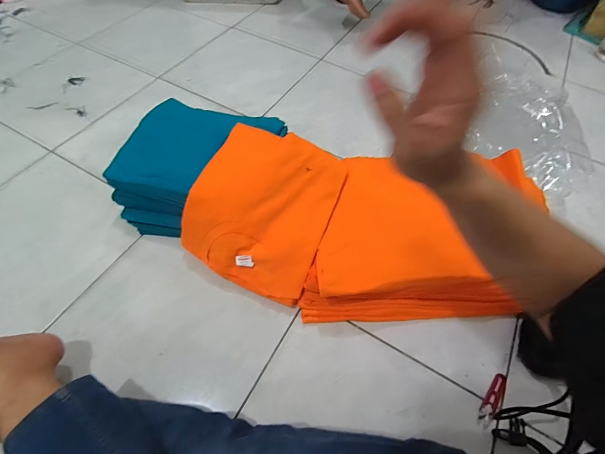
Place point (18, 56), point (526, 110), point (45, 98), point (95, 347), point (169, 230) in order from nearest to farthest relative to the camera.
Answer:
point (95, 347)
point (169, 230)
point (526, 110)
point (45, 98)
point (18, 56)

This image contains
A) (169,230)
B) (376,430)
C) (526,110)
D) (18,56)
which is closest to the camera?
(376,430)

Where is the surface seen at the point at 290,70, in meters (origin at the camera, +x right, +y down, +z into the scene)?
(-0.038, -0.511, 0.996)

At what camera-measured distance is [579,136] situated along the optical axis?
0.856 m

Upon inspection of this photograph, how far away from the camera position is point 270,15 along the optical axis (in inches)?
49.59

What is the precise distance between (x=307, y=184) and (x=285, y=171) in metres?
0.053

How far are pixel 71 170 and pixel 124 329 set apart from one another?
1.542 ft

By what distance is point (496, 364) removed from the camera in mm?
583

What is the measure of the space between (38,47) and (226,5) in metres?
0.707

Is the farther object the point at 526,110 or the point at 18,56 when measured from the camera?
the point at 18,56

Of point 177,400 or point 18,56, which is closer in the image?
point 177,400

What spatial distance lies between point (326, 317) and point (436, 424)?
25.5cm

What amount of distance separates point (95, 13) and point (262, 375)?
1.517m

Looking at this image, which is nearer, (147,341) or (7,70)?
(147,341)

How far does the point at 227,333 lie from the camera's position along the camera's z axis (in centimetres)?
58.8

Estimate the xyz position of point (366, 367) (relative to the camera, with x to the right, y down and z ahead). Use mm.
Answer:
(121, 264, 572)

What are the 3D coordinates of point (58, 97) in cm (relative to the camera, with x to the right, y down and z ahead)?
(-75.8, -40.4, 94.8)

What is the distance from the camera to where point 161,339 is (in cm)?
57.7

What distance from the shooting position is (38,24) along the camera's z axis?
1173 millimetres

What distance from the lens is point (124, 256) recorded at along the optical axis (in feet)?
2.197

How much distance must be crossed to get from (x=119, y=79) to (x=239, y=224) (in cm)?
79.0

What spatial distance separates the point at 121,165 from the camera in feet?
2.075

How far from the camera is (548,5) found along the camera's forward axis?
1.365m
